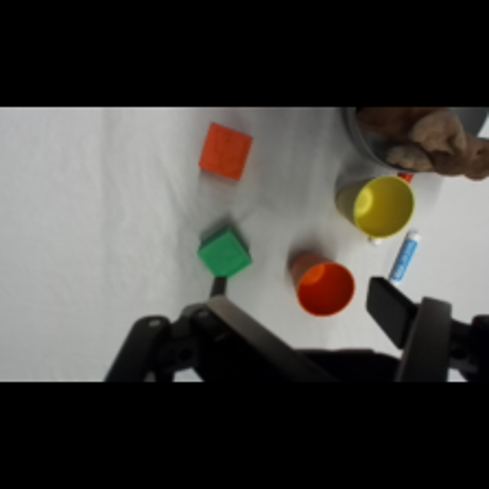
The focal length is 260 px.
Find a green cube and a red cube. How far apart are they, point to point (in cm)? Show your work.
Green cube: pixel (223, 252), depth ≈ 36.5 cm
Red cube: pixel (225, 151), depth ≈ 33.3 cm
Difference across the image ≈ 12.8 cm
Depth difference = 36.5 − 33.3 = 3.2 cm
Straight-line distance = √(difference across the image² + depth difference²) = √(12.8² + 3.2²) = 13.2 cm
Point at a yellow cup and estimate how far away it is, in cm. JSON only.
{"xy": [380, 206], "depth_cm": 39.5}
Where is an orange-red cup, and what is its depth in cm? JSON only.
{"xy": [324, 287], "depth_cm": 41.9}
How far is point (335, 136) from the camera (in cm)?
38.6
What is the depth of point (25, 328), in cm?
42.3
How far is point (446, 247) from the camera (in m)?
0.45
